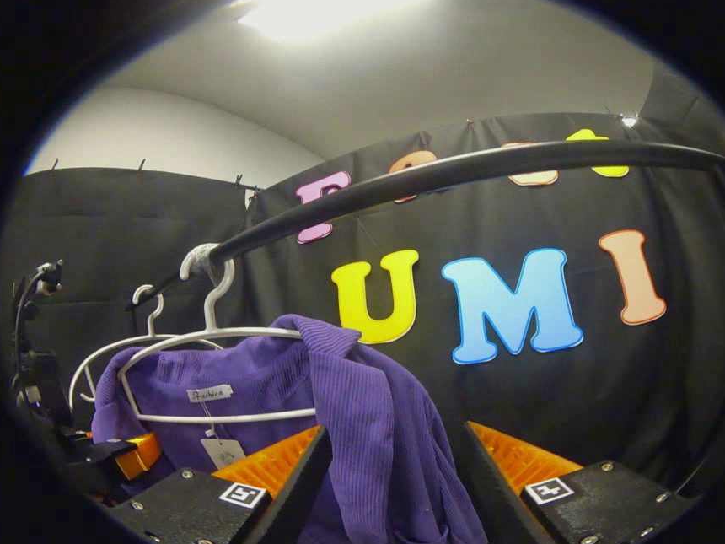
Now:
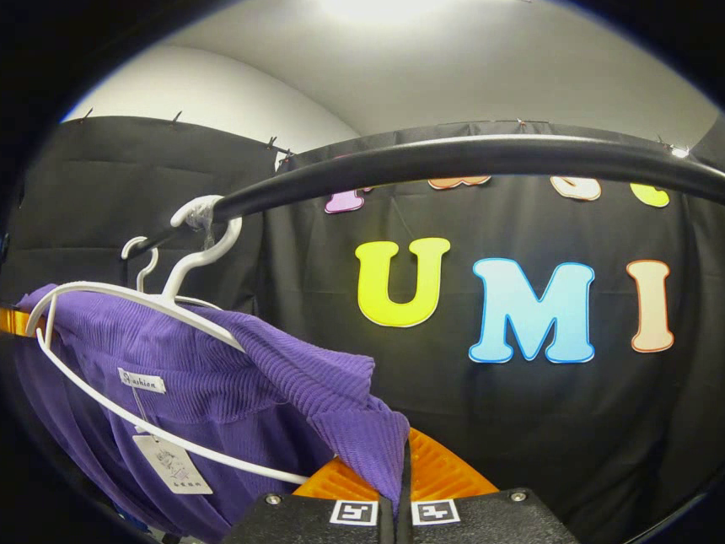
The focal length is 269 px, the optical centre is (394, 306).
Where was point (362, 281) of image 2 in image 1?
[342, 304]
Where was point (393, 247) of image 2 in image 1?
[365, 266]
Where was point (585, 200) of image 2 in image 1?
[543, 185]
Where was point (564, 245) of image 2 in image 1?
[529, 233]
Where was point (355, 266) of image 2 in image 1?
[333, 291]
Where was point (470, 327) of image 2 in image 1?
[450, 331]
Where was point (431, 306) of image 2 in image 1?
[410, 317]
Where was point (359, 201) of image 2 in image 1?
[328, 228]
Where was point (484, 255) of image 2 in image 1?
[451, 258]
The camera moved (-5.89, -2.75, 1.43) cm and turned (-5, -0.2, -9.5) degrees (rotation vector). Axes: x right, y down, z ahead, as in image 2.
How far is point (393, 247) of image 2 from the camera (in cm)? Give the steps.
Match in image 1: (365, 266)
Lens distortion: too large to triangulate
Depth ≈ 85.7 cm
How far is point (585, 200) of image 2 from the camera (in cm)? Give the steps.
Match in image 1: (543, 185)
Lens distortion: too large to triangulate
Depth ≈ 63.0 cm
